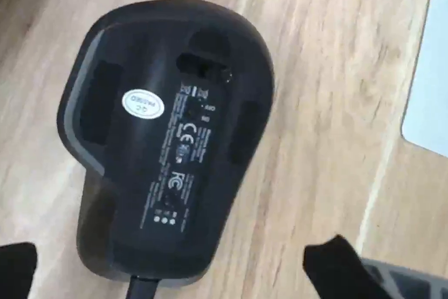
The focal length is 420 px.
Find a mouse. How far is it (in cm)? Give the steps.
Location: (160, 138)
Endpoints: (102, 275), (205, 1)
Size in pixels = √((205 − 102)² + (275 − 1)²) = 293 px
Real size ≈ 11.5 cm
Distance = focal length × real size ÷ size in pixels = 420 × 11.5 ÷ 293 = 16.5 cm
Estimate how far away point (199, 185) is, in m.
0.164
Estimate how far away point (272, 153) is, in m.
0.206
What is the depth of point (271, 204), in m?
0.202
